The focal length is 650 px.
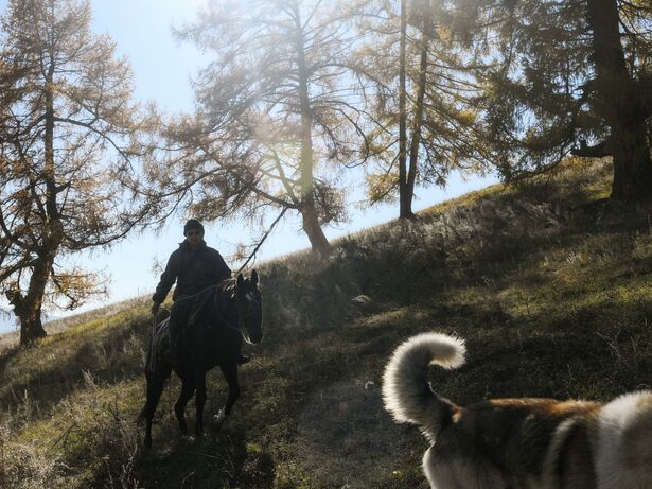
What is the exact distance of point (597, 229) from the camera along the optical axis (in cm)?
1499

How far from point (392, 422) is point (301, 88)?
17431mm

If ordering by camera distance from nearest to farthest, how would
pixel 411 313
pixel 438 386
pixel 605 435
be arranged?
1. pixel 605 435
2. pixel 438 386
3. pixel 411 313

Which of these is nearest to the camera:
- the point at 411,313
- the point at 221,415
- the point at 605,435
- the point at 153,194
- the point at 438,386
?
the point at 605,435

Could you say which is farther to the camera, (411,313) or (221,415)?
(411,313)

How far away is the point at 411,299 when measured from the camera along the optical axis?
14974 millimetres

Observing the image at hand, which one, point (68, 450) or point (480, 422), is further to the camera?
point (68, 450)

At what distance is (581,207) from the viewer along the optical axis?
1745 cm

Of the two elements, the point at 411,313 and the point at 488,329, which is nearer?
the point at 488,329

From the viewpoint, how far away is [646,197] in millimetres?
15868

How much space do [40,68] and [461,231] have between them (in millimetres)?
19833

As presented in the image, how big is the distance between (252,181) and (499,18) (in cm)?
873

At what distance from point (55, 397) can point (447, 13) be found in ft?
47.8

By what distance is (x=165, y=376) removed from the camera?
11.0 metres

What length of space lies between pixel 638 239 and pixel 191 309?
870cm

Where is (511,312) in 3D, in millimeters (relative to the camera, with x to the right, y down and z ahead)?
(3236, 1234, 11221)

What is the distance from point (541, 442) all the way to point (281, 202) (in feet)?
67.0

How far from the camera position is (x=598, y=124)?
15.3m

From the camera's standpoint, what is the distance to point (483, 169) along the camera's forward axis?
72.1 feet

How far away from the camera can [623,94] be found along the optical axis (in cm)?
1461

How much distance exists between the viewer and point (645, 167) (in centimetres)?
1622

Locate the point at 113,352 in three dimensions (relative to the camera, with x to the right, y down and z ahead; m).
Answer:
(-6.34, 3.30, 19.04)

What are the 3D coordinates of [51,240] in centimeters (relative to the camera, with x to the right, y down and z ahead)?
(-1027, -2, 2444)
